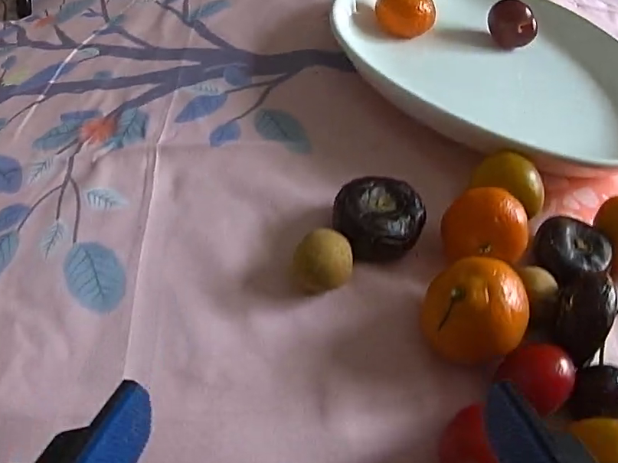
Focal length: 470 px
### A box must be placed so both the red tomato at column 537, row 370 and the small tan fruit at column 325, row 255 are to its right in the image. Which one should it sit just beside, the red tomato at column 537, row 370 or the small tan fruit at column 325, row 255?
The small tan fruit

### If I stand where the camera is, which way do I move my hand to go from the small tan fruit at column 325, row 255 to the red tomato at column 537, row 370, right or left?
Right

